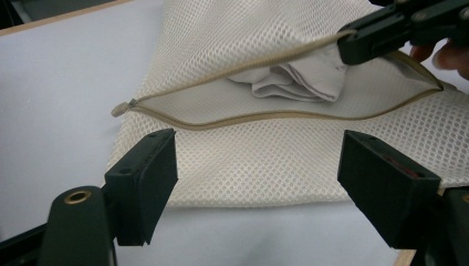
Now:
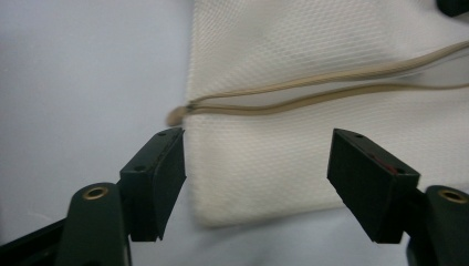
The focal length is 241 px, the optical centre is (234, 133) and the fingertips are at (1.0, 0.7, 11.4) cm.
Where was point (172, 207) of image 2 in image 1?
[161, 211]
